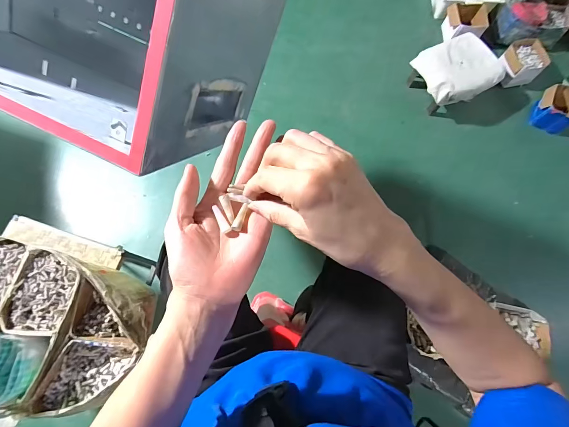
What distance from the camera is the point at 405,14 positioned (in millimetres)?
1433

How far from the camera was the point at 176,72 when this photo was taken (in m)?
0.31

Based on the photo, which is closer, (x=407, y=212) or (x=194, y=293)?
(x=194, y=293)

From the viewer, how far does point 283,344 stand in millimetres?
590

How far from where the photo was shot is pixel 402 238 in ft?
0.74

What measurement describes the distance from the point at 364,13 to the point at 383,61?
25.5 cm

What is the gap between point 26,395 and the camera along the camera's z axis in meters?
0.56

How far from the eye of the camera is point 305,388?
35.9 cm

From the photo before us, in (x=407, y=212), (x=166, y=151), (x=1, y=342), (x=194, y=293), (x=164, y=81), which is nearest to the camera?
(x=194, y=293)

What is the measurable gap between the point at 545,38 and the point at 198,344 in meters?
1.89

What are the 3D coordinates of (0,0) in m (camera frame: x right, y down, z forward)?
(-0.561, -0.421, 0.607)

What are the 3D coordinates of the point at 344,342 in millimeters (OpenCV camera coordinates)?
(105, 224, 537)

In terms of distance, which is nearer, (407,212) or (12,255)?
(12,255)

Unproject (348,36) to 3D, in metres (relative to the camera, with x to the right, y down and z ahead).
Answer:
(0.291, -0.806, 1.406)

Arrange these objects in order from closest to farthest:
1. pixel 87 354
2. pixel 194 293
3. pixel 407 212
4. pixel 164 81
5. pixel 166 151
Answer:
1. pixel 194 293
2. pixel 164 81
3. pixel 166 151
4. pixel 87 354
5. pixel 407 212

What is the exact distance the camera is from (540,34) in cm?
136.2

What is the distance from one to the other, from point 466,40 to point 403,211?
72.5 centimetres

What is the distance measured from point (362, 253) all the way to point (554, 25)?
5.894 feet

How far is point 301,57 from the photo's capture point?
134.8 cm

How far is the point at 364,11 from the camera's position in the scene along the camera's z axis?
1.41 meters

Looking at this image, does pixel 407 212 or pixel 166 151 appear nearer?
pixel 166 151

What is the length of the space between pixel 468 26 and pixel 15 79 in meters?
1.61

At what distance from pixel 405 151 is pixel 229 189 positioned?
1.14m
